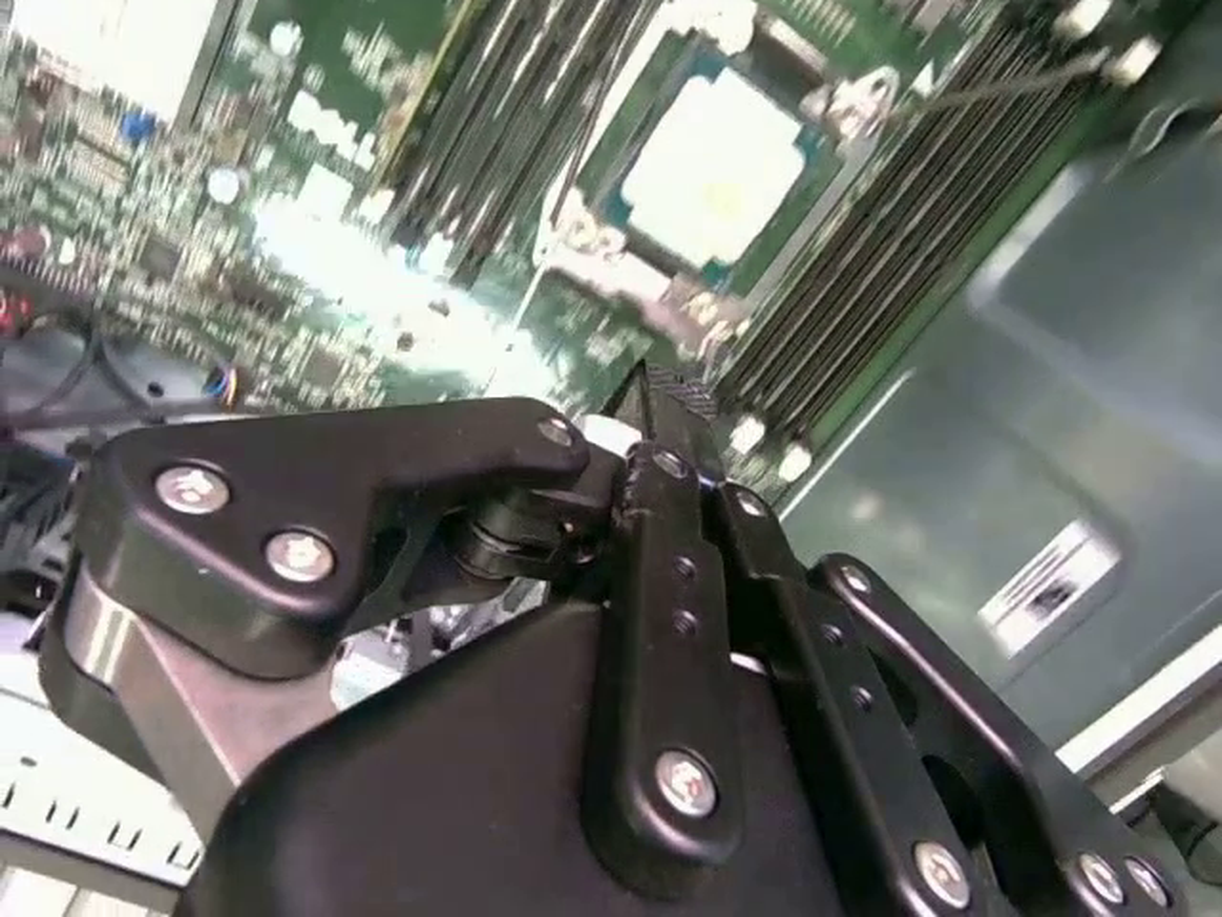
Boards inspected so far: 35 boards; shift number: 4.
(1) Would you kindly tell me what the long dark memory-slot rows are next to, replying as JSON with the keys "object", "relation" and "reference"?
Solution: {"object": "long dark memory-slot rows", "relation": "next to", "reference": "square silvery-white processor"}
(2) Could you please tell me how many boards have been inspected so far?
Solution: 35 boards
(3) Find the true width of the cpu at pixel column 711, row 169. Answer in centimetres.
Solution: 4.4 cm
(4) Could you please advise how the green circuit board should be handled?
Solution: Hold it by its edges and take anti-static precautions, avoiding pressure on its components.
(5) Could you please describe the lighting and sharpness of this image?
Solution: The lighting is harsh, with overexposed bright patches on the circuit board, and the background is somewhat blurry.
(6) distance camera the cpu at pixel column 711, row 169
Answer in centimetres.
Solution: 22.4 cm
